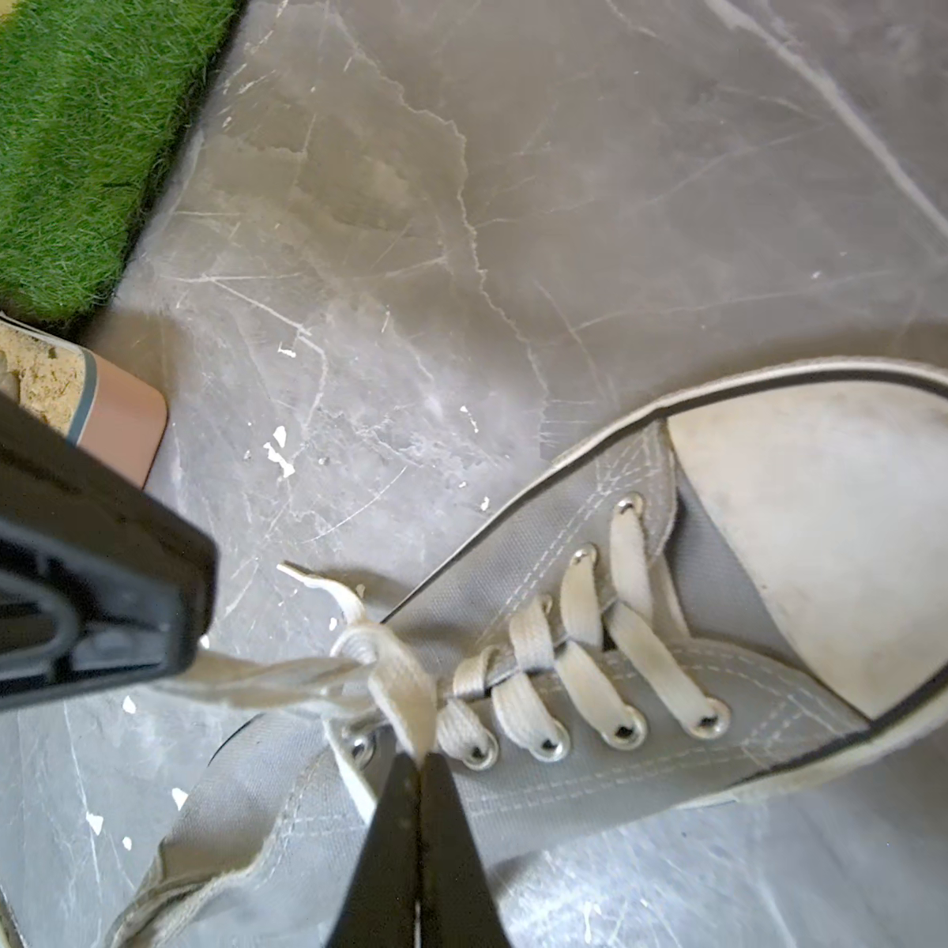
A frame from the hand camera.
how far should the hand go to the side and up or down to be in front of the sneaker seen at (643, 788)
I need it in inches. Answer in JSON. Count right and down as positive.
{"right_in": 2.0, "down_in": 0.9}

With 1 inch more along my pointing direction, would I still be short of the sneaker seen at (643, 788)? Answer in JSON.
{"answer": false}

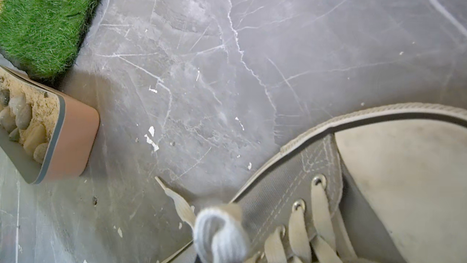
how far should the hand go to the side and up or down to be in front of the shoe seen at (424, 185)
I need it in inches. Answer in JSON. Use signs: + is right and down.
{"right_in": 3.3, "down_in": -0.6}

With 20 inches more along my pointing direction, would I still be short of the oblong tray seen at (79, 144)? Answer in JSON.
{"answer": false}

